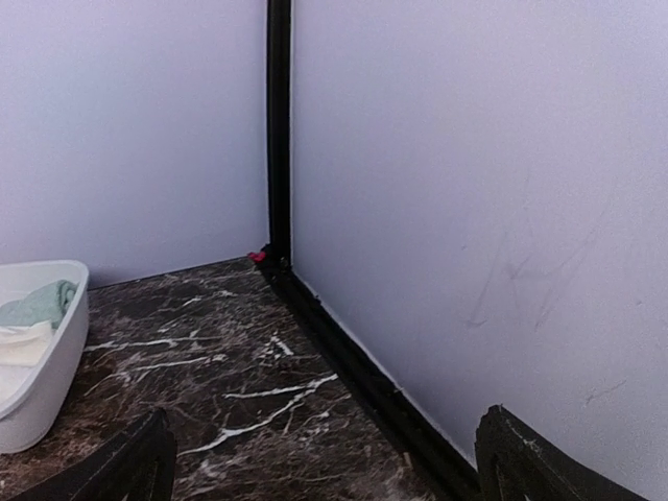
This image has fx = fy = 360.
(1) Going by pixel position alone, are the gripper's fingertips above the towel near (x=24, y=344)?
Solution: No.
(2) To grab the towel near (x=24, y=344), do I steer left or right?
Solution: Left for the towel near (x=24, y=344).
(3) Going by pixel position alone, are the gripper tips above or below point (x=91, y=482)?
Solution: The gripper tips appear above point (x=91, y=482) in the image.
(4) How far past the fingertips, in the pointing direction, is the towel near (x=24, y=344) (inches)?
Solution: 6.1 in ahead.
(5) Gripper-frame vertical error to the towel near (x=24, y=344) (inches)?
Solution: Move the gripper 5.2 in down.
